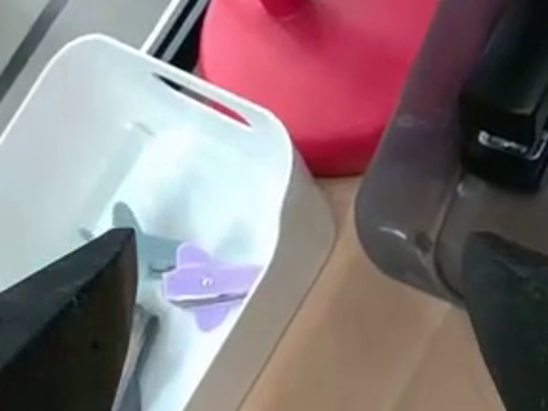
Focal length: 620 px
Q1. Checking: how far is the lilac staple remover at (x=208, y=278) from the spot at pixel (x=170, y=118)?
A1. I'd say 9.8 cm.

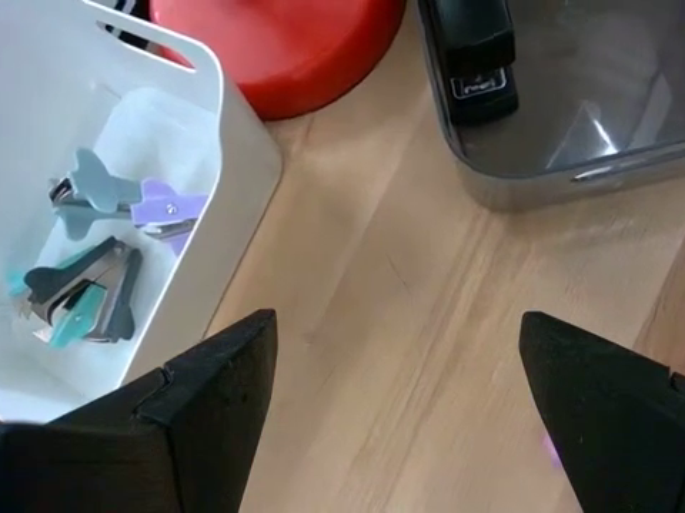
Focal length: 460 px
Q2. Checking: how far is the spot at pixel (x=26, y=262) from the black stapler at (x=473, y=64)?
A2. I'd say 27.4 cm.

